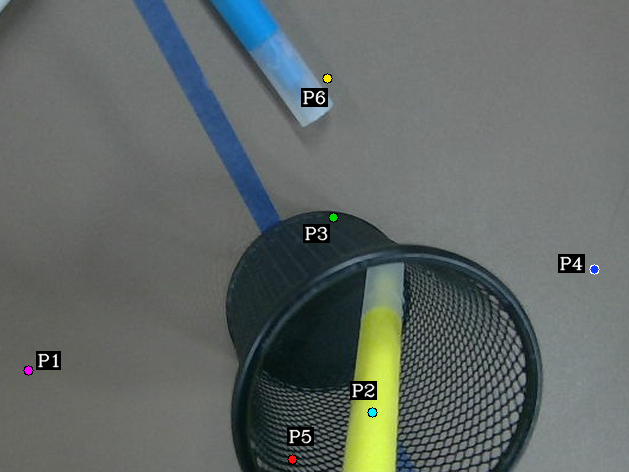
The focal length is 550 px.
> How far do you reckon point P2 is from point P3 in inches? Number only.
3.7
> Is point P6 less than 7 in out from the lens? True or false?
false
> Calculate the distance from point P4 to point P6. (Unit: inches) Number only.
6.3
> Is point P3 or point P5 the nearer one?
point P5
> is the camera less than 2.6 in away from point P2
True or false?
false
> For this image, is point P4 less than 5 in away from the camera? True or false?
false
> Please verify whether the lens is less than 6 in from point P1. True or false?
false
